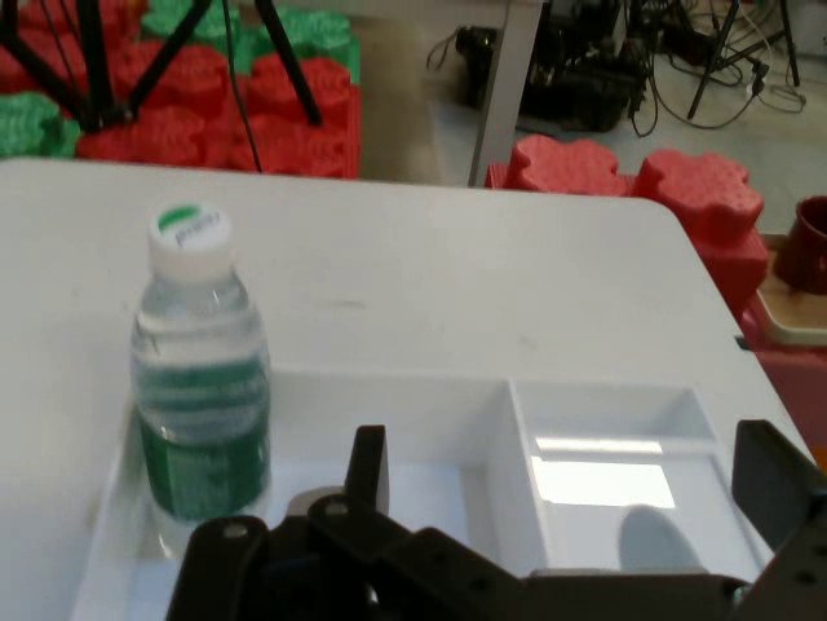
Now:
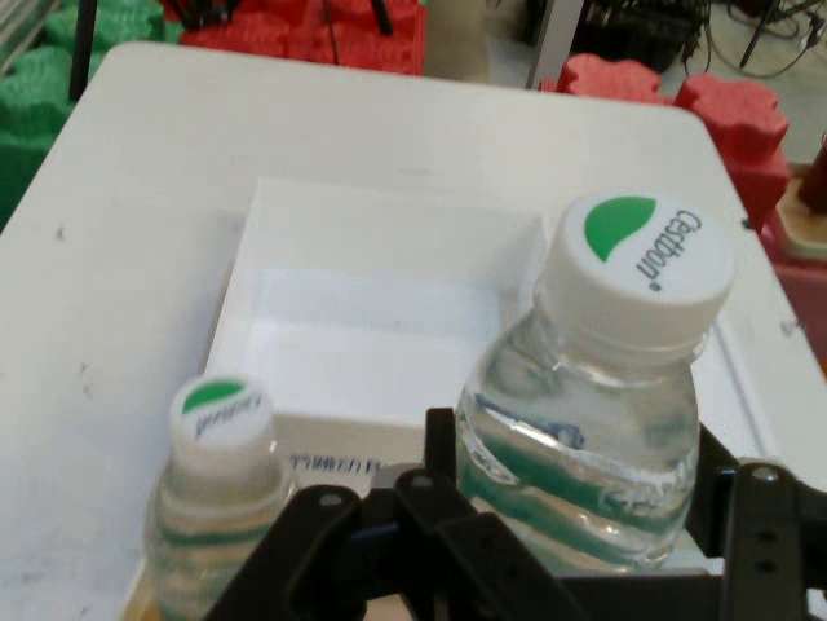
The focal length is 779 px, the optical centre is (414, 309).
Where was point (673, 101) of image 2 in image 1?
[635, 183]
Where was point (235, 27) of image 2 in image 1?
[142, 126]
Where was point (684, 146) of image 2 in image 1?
[659, 247]
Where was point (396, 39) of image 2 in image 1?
[326, 129]
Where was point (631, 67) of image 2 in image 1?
[587, 148]
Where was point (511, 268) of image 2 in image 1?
[474, 439]
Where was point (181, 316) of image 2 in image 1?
[45, 546]
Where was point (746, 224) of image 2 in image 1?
[742, 342]
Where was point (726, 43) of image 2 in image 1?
[672, 94]
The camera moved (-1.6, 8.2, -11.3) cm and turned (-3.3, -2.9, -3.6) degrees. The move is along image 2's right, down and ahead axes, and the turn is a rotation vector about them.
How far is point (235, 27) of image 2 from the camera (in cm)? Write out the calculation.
Same point in image 1: (142, 126)
Lens distortion: small
Corrected for the turn = (142, 126) rotated by (3.3, 2.9, 3.6) degrees = (195, 66)
Disparity in x = 195 - 235 = -40 px
Pixels from centre = 195 - 414 = -219 px
Depth = (focal length * move right - pixels from centre * move ahead) / disparity = (779 * (-1.6) - (-219) * (-11.3)) / (-40) = (-1246.4 - 2474.7) / (-40) = -3721.1 / (-40) = 93.0 cm
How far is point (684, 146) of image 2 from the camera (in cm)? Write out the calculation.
Same point in image 1: (659, 247)
Lens distortion: small
Corrected for the turn = (659, 247) rotated by (3.3, 2.9, 3.6) degrees = (710, 217)
Disparity in y = 217 - 146 = 71 px
Pixels from centre = 217 - 309 = -92 px
Depth = (focal length * move down - pixels from centre * move ahead) / disparity = (779 * 8.2 - (-92) * (-11.3)) / 71 = (6387.8 - 1039.6) / 71 = 5348.2 / 71 = 75.3 cm
